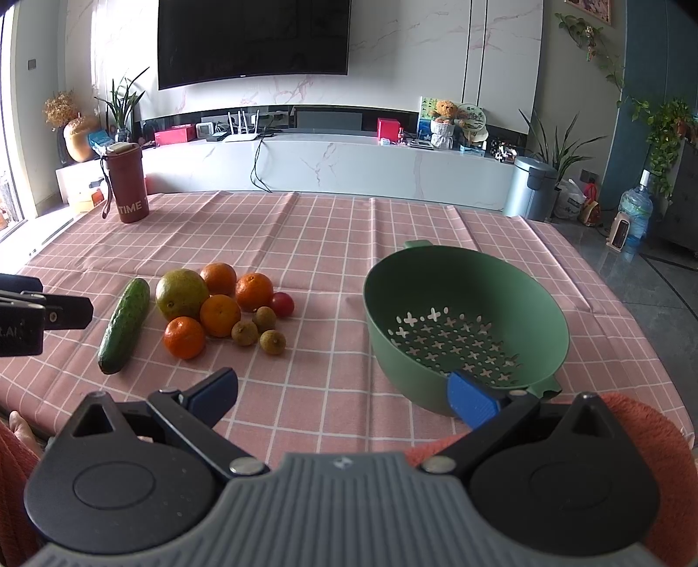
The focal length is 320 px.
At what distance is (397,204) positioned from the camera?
66.4 cm

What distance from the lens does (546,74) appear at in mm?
1468

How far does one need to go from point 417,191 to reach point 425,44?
3.081 feet

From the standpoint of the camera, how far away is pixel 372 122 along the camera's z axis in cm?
186.3

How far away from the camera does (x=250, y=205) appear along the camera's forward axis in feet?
2.102

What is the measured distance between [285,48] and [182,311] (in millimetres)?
1817

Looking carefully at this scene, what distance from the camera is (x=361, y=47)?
151.6 cm

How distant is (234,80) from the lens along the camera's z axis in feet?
5.403

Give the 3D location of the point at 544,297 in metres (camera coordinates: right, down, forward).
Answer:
(0.208, 0.004, 0.295)

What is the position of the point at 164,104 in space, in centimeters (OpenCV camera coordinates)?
(-123.7, -130.5, 172.0)

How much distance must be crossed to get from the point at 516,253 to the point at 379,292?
356 millimetres

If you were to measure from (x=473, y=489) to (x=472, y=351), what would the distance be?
317mm

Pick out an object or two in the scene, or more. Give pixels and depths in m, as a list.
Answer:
- empty green colander [464,331]: 0.364 m

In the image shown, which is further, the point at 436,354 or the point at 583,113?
the point at 583,113

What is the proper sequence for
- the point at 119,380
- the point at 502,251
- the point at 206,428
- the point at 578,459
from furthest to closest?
the point at 502,251, the point at 119,380, the point at 206,428, the point at 578,459

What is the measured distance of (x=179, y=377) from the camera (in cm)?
29.0

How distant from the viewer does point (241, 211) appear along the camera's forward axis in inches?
24.13

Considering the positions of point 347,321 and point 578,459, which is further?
point 347,321
